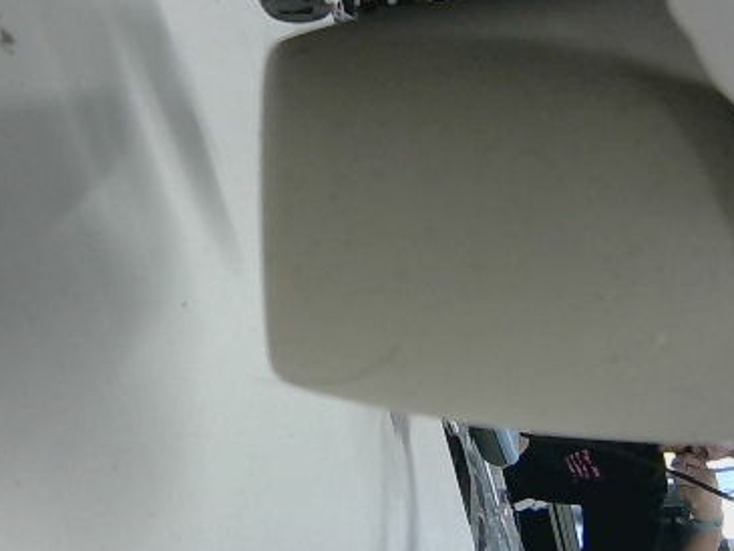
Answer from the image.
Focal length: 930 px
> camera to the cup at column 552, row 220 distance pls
roughly 10.2 cm
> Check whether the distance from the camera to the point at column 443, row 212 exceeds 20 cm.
no
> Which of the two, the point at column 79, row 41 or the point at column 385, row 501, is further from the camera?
the point at column 385, row 501
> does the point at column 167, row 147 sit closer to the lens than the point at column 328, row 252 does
no
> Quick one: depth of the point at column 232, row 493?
roughly 27.2 cm
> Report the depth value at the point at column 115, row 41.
roughly 24.6 cm
